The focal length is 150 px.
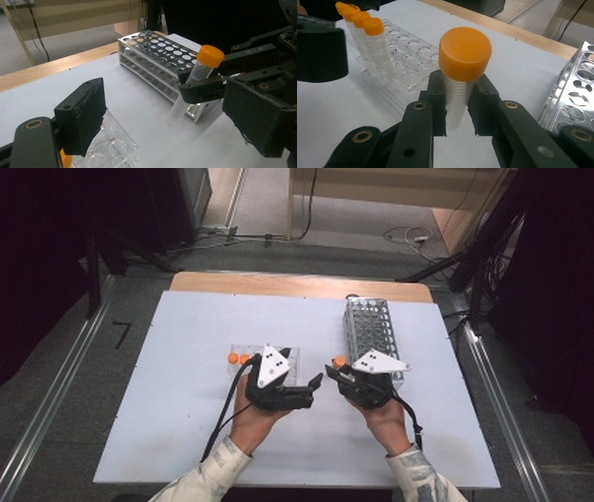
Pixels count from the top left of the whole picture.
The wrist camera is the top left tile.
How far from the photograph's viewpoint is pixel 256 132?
0.235 feet

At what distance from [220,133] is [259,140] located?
0.210m

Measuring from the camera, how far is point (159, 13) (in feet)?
4.780

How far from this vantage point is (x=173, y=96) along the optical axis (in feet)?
0.963

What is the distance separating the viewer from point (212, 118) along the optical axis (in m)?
0.282

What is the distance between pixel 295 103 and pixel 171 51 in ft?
0.763

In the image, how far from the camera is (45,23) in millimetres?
1244

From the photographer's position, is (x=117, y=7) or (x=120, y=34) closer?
(x=117, y=7)

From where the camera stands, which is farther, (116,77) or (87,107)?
(116,77)

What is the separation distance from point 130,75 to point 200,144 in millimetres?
217

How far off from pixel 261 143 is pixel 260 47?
111mm

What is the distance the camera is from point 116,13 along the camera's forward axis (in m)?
1.549

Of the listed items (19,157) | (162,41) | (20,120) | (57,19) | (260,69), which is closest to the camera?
(19,157)

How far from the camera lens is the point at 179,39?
555 millimetres

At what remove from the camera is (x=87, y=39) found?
6.855 ft

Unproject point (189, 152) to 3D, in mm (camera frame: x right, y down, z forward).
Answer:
(63, 104, 232)

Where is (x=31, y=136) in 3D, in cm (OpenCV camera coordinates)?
(-4.2, 1.9, 5.5)
